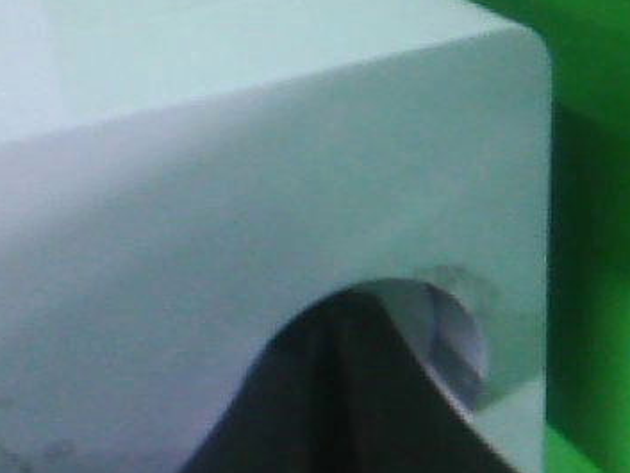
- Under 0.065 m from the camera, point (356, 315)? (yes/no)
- no
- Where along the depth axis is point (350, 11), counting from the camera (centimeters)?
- about 10.8 cm
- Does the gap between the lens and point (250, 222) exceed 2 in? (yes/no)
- yes
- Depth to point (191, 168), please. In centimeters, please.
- about 9.0 cm
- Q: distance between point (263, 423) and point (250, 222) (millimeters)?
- about 20 mm
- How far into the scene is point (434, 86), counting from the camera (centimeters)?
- about 9.6 cm
